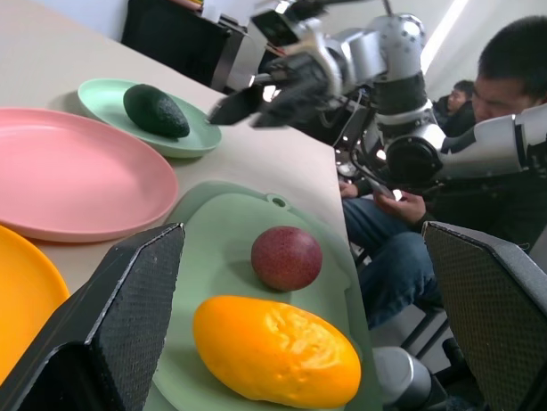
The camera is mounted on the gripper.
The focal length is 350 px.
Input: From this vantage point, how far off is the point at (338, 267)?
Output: About 38.7 cm
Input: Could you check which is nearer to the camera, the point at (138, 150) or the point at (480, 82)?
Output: The point at (138, 150)
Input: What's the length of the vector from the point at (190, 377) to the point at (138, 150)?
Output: About 25.3 cm
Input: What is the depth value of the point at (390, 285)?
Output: About 91.1 cm
